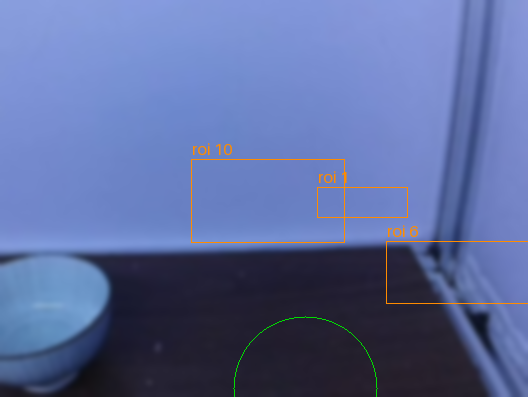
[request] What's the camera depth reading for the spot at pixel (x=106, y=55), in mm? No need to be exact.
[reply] 441mm
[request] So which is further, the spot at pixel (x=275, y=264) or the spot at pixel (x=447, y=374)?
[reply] the spot at pixel (x=275, y=264)
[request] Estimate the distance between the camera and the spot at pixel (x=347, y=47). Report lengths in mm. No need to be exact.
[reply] 450mm
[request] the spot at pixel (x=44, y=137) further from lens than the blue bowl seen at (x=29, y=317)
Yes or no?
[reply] yes
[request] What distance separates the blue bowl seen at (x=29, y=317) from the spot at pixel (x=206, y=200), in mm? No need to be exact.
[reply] 202mm
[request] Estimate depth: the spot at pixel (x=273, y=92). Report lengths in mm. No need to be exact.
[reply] 463mm
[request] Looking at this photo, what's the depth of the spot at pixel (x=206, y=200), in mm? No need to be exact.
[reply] 502mm
